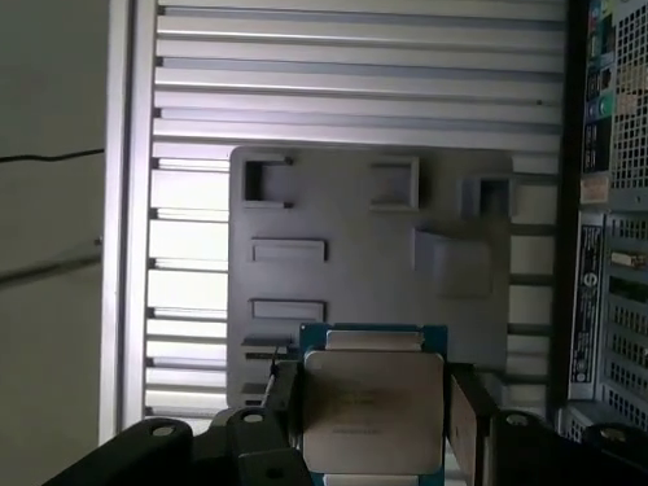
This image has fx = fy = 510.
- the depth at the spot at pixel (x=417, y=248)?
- ~37.8 cm
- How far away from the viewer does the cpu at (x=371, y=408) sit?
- ~15.7 cm
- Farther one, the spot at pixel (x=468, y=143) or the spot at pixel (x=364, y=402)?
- the spot at pixel (x=468, y=143)
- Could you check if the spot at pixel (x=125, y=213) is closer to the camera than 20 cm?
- no
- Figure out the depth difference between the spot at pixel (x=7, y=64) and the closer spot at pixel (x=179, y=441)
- ~114.4 cm
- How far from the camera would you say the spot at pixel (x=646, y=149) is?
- ~29.5 cm
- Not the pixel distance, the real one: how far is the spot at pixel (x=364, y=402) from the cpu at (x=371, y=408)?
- ~0.3 cm
